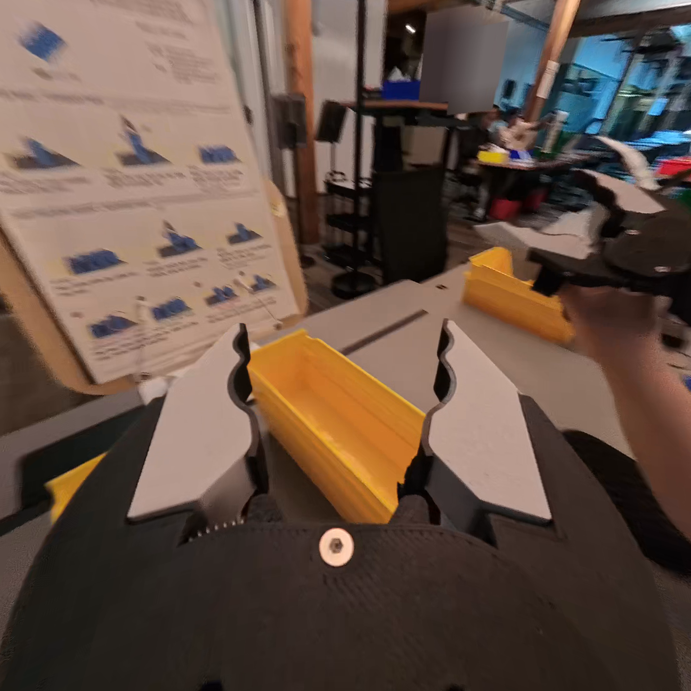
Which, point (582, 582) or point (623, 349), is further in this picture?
point (623, 349)

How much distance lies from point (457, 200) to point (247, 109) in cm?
317.9

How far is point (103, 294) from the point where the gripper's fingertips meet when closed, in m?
0.339

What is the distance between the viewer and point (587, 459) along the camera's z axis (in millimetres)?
429

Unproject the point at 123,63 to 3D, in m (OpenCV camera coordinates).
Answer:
(-0.242, -0.308, 0.317)

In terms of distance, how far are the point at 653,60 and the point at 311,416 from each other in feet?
25.575

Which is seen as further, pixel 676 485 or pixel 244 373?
pixel 676 485

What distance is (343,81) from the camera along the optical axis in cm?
439.6

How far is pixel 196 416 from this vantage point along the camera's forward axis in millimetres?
81

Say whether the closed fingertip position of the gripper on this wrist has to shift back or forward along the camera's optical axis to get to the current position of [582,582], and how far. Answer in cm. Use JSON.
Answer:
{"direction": "back", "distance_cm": 10.4}

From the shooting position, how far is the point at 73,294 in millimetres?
321

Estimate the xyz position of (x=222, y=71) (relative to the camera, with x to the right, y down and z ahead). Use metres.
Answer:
(-0.159, -0.355, 0.375)

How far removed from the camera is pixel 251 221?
426 mm

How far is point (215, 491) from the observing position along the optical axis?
6.4 centimetres

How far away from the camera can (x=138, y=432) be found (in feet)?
0.250

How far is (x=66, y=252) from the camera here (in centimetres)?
31.2

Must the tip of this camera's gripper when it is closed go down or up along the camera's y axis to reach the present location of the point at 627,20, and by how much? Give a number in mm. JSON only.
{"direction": "up", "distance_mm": 4635}

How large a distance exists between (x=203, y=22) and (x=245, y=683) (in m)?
0.569

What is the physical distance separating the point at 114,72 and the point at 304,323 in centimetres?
49.7

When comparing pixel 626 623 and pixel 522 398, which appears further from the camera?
pixel 522 398

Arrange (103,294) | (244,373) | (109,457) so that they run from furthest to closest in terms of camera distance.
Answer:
1. (103,294)
2. (244,373)
3. (109,457)

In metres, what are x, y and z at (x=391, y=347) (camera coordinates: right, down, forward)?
(0.105, 0.004, 0.659)

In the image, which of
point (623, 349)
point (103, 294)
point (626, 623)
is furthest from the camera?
point (103, 294)

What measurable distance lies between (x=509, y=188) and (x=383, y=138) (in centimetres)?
255.7

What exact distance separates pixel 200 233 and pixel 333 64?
5.446 metres

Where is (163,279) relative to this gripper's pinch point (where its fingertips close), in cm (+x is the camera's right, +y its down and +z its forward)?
(-23.2, -7.1, 21.8)

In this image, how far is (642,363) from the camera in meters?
0.270
